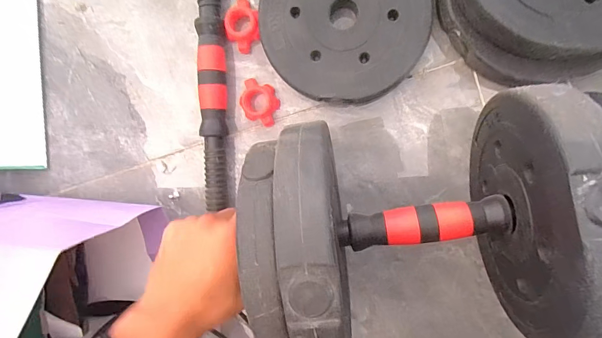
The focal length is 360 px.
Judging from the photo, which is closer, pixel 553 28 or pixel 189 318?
pixel 189 318

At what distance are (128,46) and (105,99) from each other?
0.228ft

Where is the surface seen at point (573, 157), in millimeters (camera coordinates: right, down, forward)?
(154, -7, 204)

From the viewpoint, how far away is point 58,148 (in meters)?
0.450

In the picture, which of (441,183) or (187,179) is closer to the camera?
(441,183)

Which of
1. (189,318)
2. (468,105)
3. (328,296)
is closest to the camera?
(328,296)

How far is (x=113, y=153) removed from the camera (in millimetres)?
438

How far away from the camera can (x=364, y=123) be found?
0.396 metres

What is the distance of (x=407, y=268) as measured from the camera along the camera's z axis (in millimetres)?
405

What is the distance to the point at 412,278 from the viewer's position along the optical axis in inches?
15.91

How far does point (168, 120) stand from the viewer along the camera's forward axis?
427 mm

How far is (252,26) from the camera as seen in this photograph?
15.40 inches

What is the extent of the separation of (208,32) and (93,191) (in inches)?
9.73

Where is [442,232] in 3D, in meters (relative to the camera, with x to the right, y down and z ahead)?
(0.114, 0.051, 0.288)

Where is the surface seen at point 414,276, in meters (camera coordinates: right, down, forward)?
(0.127, 0.121, 0.403)

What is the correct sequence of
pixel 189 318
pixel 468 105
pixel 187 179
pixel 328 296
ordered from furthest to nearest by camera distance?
1. pixel 187 179
2. pixel 468 105
3. pixel 189 318
4. pixel 328 296

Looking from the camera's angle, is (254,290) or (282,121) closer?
(254,290)

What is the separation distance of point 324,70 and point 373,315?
10.96 inches

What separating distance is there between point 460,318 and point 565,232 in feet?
0.753

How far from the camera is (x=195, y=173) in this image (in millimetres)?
428

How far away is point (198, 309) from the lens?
26.9 centimetres

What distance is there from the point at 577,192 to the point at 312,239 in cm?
15.1

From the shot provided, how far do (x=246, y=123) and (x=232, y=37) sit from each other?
94mm
